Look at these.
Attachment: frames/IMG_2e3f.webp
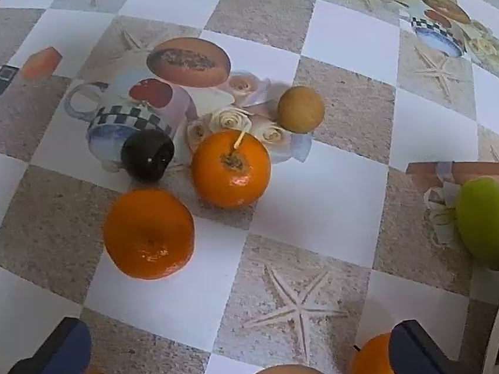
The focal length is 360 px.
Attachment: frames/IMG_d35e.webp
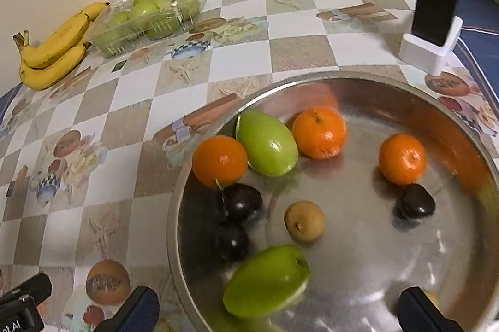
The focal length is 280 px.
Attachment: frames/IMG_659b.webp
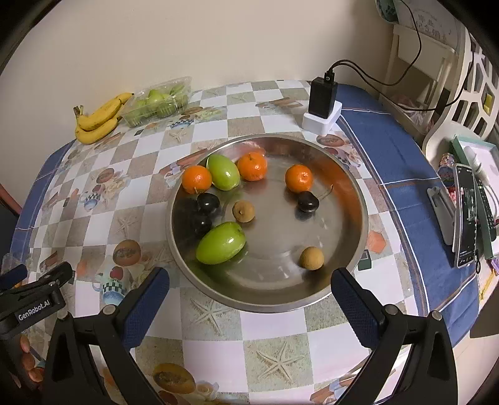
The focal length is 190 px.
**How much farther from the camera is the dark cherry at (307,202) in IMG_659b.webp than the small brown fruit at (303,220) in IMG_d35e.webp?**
0.040 meters

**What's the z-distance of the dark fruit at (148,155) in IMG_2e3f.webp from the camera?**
about 0.169 meters

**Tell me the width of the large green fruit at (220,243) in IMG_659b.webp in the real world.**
about 0.037 meters

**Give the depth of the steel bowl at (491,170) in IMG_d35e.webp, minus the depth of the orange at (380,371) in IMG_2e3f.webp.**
0.026 meters

